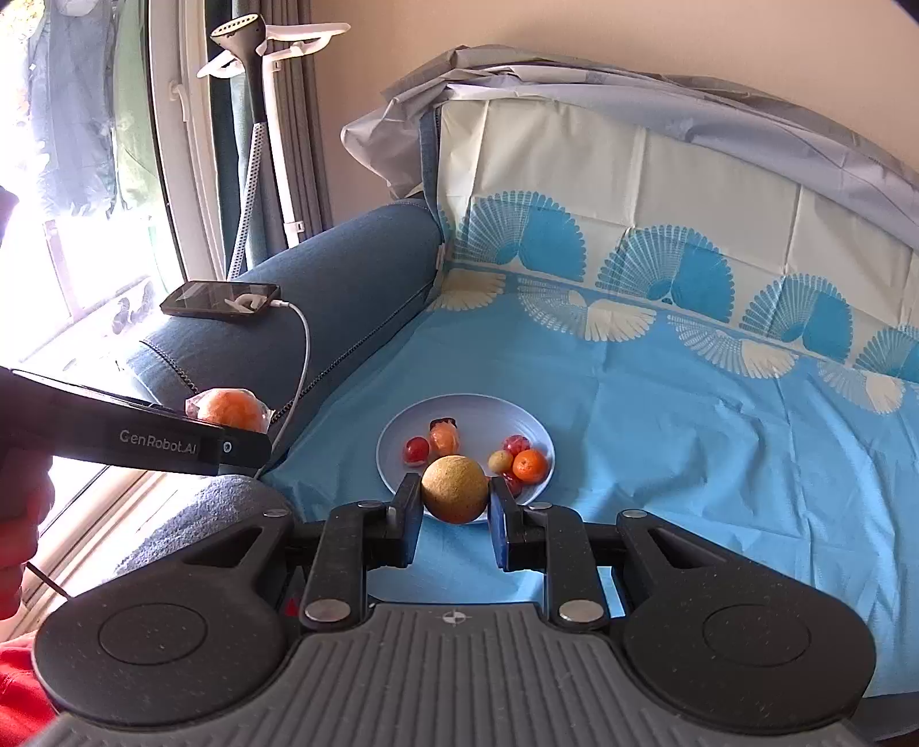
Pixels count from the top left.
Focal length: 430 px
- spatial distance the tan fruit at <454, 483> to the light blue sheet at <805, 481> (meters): 0.555
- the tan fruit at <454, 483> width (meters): 0.020
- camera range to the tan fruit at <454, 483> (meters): 0.127
